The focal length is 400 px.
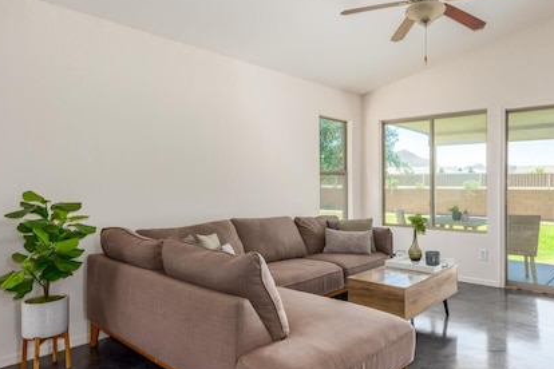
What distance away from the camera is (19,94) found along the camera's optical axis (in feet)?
10.0

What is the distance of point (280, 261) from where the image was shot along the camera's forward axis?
13.3 ft

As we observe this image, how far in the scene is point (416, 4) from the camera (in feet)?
8.81

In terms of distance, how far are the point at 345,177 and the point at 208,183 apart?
2404 millimetres

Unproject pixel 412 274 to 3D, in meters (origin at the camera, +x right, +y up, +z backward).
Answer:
(1.16, -0.77, -3.23)

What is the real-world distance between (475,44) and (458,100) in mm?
685

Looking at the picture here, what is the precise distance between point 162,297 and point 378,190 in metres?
4.10

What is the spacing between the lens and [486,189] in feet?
15.1

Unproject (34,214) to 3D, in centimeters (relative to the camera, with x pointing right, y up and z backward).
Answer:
(-169, -22, -303)

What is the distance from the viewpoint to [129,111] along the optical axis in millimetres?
3609

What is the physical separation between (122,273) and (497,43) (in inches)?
183

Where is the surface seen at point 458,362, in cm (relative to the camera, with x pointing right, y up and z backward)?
(125, -123, -256)

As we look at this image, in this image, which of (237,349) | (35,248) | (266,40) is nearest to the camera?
(237,349)

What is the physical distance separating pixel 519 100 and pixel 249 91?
10.2 ft

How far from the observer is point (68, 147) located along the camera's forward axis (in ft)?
10.7

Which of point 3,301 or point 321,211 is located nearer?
point 3,301

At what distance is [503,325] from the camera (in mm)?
3208

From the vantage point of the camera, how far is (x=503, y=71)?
14.6 ft

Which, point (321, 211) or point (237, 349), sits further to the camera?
point (321, 211)

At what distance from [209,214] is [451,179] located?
10.2 feet

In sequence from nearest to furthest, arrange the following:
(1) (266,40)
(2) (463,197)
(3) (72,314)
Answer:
(3) (72,314)
(1) (266,40)
(2) (463,197)

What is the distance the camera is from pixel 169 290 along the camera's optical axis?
2256 millimetres

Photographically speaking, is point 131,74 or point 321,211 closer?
point 131,74
